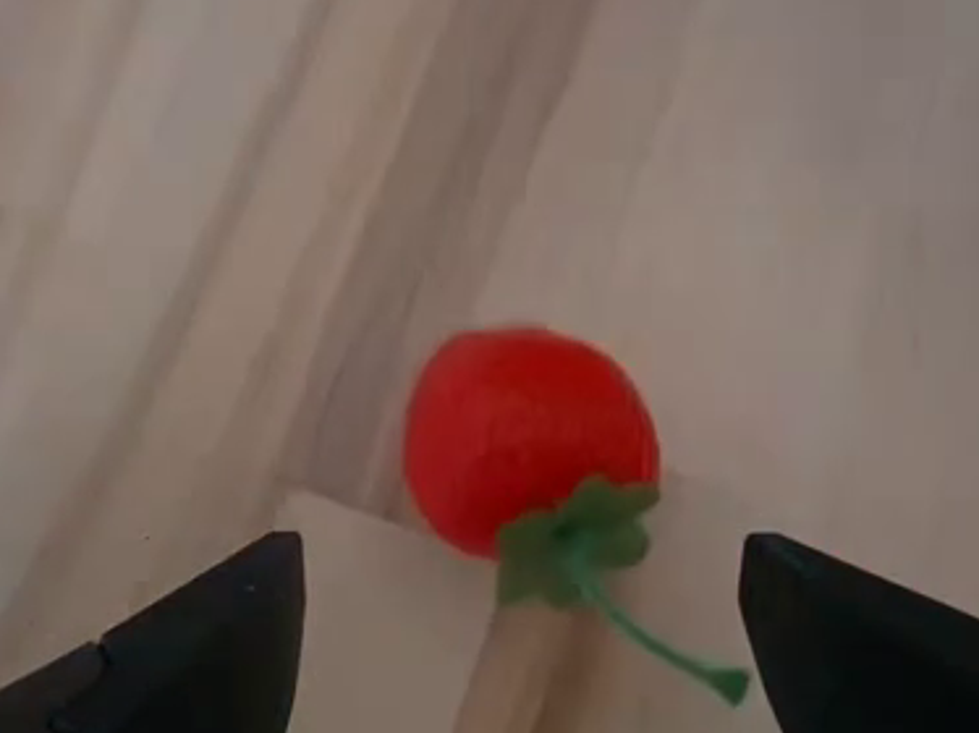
- left/right + up/down from the gripper's centerline to the small red fruit near x=527, y=412
- Right 0.1 centimetres, then up 1.6 centimetres.
- How far away from the viewer does the small red fruit near x=527, y=412 sit?
- Approx. 12.3 centimetres.
